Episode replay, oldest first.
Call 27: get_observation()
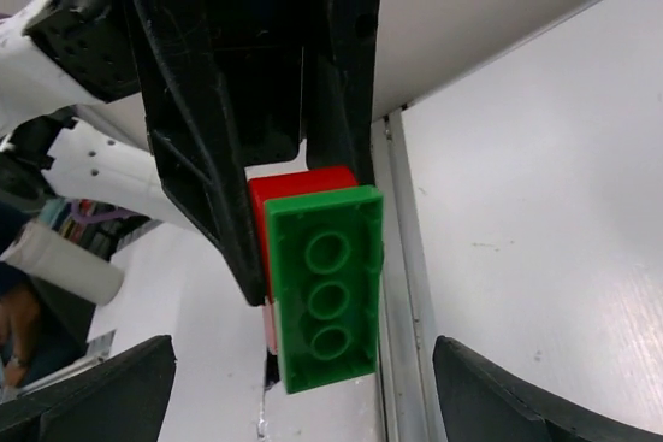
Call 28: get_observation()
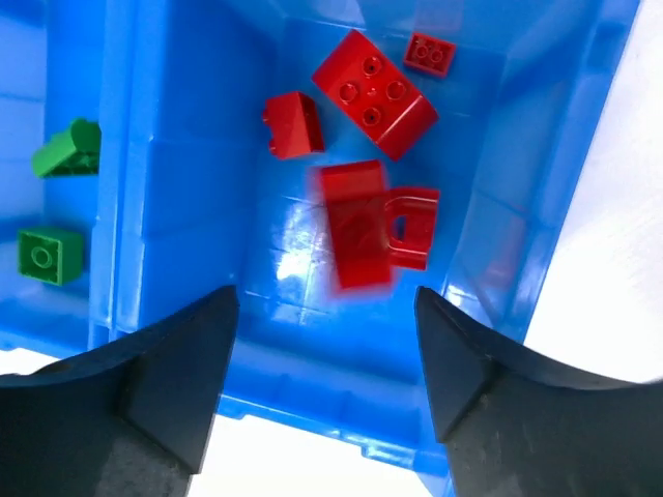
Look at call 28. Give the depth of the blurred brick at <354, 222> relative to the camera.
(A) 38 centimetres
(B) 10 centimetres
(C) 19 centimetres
(C)

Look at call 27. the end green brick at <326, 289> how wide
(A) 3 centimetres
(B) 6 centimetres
(A)

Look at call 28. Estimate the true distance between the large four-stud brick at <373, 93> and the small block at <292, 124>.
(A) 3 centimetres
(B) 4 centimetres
(B)

